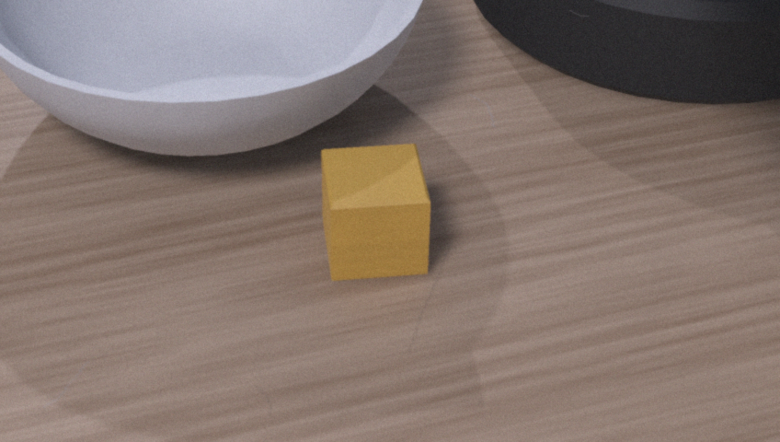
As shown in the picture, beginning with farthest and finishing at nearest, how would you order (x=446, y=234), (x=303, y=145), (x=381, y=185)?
(x=303, y=145) > (x=446, y=234) > (x=381, y=185)

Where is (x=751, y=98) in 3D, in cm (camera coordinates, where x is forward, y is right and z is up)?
(41.1, 10.8, 3.6)

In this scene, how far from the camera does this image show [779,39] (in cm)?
39.9

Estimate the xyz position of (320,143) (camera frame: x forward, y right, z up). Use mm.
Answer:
(398, -20, 22)

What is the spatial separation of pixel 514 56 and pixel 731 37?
0.070 m

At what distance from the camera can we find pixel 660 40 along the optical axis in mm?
401

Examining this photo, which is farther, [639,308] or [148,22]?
[148,22]

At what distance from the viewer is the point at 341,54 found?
41.8 centimetres

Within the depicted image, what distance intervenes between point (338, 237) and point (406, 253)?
18 millimetres

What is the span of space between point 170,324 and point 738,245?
0.490 feet

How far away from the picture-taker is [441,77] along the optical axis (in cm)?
42.5

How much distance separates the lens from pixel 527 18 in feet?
1.388

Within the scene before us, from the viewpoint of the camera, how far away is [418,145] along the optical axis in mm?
398

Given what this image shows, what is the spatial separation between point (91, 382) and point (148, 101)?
0.232 ft

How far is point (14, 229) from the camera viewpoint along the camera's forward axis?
365 millimetres

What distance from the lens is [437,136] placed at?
401 mm

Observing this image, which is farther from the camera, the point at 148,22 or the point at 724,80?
the point at 148,22
